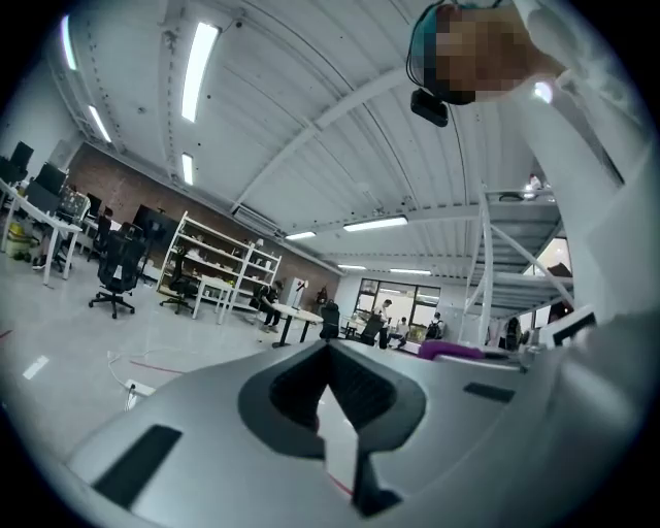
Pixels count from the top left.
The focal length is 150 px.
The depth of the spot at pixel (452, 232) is 2.45 metres.
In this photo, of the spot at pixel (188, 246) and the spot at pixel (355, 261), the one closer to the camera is the spot at pixel (188, 246).
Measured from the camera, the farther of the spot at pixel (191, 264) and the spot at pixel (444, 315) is the spot at pixel (444, 315).
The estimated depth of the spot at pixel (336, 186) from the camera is 2.35 metres.
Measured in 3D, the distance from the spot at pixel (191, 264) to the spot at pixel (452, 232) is 5.99 metres.
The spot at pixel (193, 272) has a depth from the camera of 3.21 metres.
